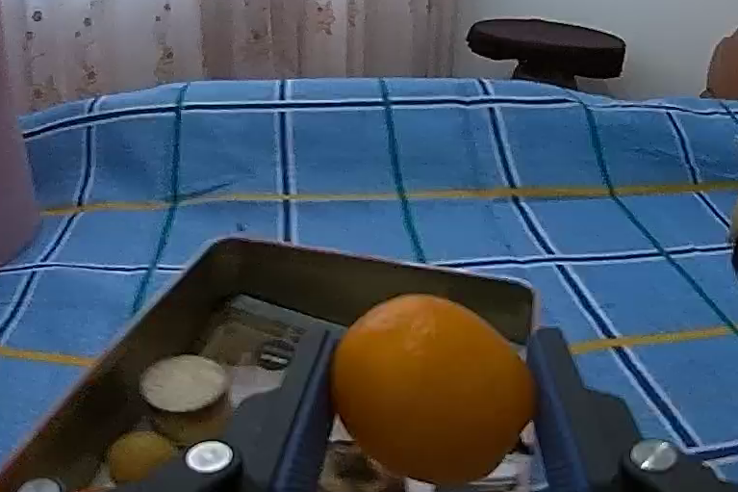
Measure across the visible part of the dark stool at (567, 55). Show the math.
Real size ~ 58.3 cm
Endpoints: (467, 37), (622, 66)
Size in pixels = sqrt((622 - 467)**2 + (66 - 37)**2) = 158 px
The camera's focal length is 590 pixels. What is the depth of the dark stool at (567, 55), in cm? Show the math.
Distance from the camera = focal length * real size / size in pixels = 590 * 58.3 / 158 = 217.7 cm
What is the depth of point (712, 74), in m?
2.018
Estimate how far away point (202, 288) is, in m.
0.249
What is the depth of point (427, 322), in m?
0.105
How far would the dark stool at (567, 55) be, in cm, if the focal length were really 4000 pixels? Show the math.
Distance from the camera = focal length * real size / size in pixels = 4000 * 58.3 / 158 = 1475.9 cm
